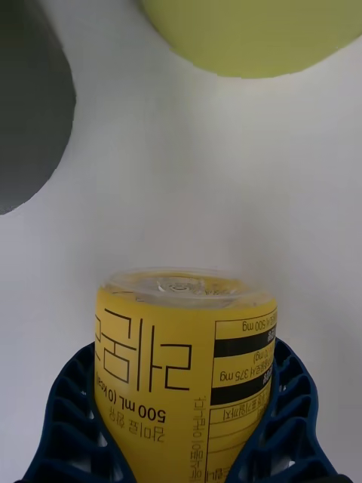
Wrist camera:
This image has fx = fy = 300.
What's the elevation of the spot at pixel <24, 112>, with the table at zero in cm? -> 4.8cm.
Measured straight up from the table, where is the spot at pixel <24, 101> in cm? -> 5.0cm.
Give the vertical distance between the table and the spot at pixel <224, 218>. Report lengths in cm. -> 0.0cm.
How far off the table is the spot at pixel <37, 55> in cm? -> 4.4cm.
